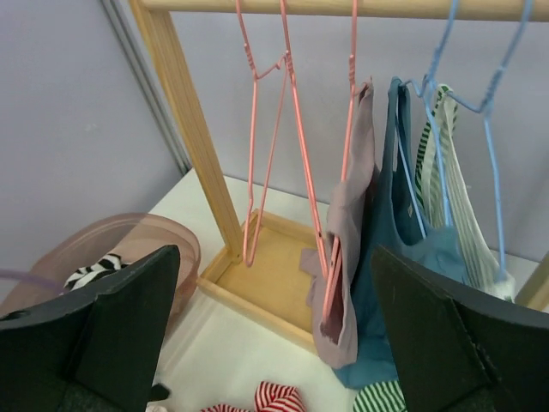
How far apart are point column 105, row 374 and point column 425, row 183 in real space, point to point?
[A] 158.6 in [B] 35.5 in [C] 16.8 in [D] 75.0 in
C
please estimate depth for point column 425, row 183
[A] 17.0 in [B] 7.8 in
A
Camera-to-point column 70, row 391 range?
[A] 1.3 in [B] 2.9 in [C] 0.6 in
B
